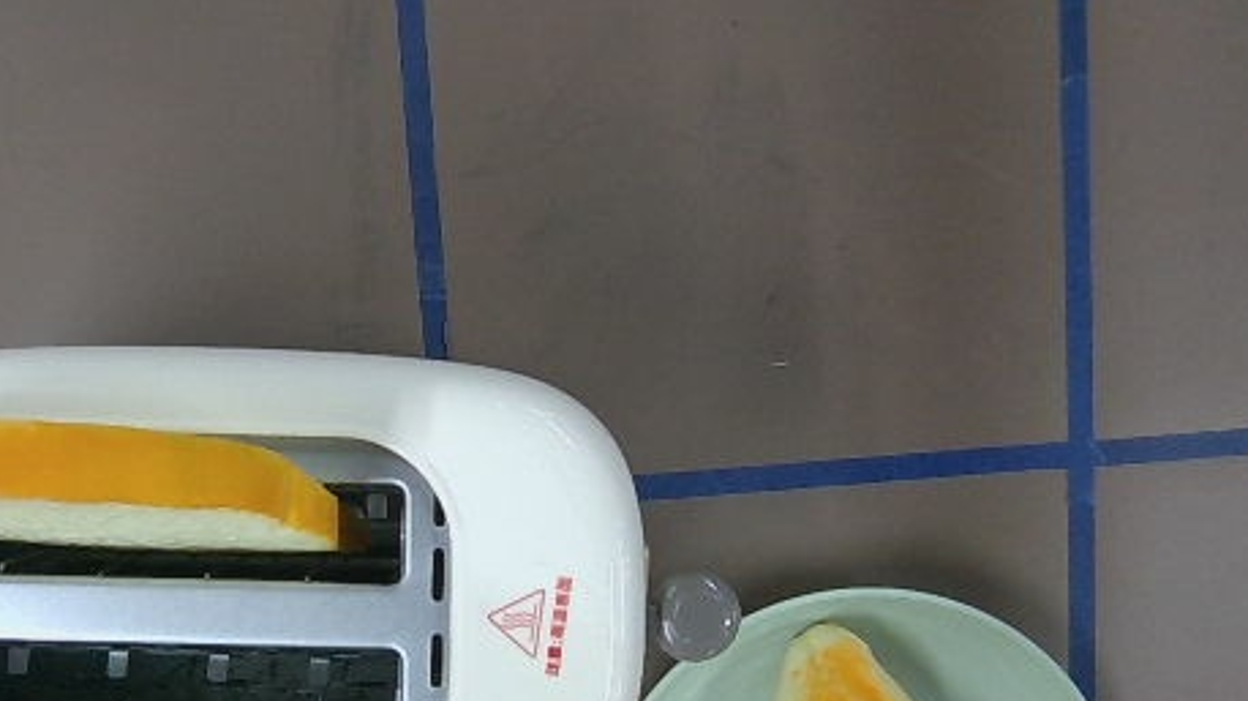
To pick up the knob at (x=696, y=612), how wide is it across? approx. 0.023 m
Find the depth of the knob at (x=696, y=612). approx. 0.337 m
